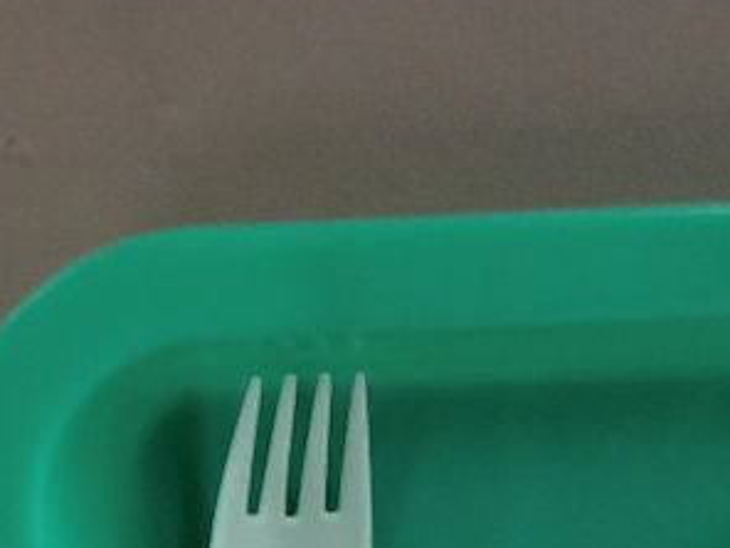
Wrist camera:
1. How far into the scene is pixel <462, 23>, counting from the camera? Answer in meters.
Close to 0.202 m.
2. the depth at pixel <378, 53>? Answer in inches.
It's about 7.9 in away.
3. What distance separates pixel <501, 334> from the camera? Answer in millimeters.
167 mm from the camera.
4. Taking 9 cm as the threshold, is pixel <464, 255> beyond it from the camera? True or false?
True.
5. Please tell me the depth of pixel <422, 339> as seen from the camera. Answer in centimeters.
16.6 cm.
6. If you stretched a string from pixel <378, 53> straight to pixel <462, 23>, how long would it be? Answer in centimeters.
Somewhere around 1.5 cm.
